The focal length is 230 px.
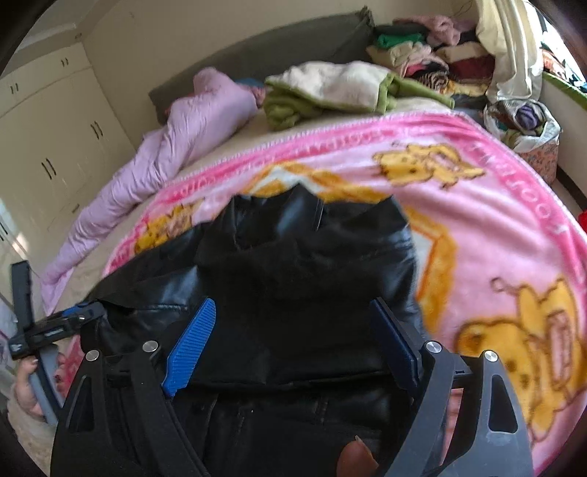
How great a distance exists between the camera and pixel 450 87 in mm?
866

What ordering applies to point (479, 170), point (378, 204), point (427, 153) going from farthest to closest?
point (427, 153) → point (479, 170) → point (378, 204)

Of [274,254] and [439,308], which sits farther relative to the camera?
[274,254]

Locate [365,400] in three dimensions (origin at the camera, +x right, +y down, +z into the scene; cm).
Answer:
(6.2, 13.2, 14.5)

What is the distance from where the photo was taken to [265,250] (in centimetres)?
25.9

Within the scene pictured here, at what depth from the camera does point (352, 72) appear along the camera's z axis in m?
0.653

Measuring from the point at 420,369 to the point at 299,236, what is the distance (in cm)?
20.0

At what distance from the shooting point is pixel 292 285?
21.6 centimetres

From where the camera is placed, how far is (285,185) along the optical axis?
423mm

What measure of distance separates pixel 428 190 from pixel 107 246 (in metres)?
0.980

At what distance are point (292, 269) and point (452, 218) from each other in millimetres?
221

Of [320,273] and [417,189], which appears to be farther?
[417,189]

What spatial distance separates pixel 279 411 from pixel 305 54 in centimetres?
198.4

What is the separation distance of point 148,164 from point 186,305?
31.01 inches

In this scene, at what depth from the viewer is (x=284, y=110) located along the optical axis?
726 millimetres

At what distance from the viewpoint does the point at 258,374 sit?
0.591ft

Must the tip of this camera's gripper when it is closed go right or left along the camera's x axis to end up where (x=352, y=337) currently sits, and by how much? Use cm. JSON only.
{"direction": "right", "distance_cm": 5.0}

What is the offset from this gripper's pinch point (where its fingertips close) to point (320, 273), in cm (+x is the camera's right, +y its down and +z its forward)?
(2.6, -0.5, 8.6)

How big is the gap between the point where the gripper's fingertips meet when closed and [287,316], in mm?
89

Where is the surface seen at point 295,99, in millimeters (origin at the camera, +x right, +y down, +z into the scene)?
(15, -513, 704)

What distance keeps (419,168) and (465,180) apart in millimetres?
89

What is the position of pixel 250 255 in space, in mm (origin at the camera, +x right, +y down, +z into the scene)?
(-49, 18, 264)

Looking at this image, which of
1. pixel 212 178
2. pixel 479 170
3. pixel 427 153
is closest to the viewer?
pixel 479 170

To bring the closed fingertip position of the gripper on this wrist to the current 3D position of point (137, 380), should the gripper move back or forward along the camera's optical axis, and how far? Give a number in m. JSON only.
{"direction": "back", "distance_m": 0.080}

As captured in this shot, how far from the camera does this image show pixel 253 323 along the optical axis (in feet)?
0.729

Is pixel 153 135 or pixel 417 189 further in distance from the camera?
pixel 153 135

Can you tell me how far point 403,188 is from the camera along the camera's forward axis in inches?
12.08
